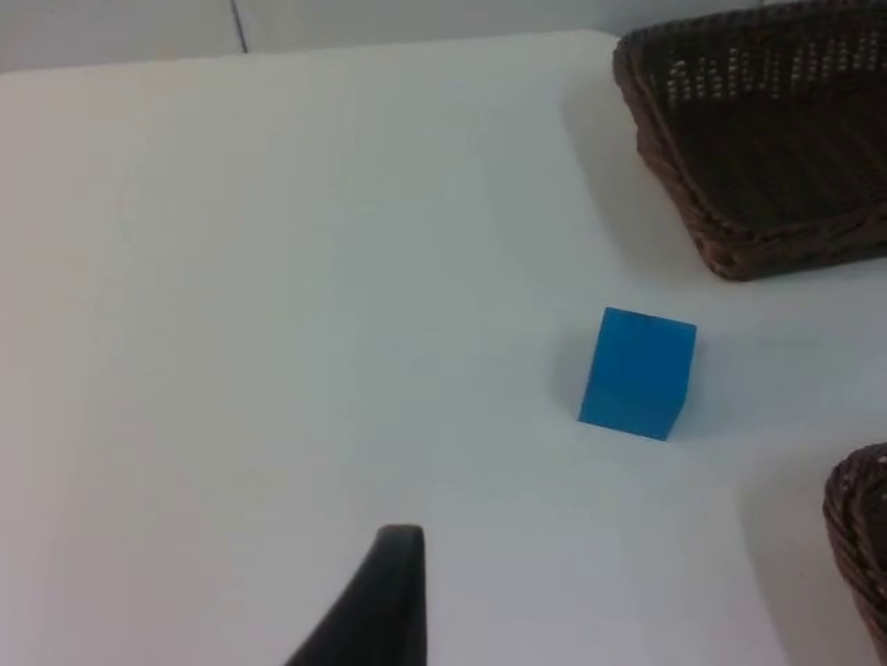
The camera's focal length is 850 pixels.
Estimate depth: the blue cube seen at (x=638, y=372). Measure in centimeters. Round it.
44 centimeters
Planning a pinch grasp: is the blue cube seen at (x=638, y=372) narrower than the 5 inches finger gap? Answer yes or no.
yes
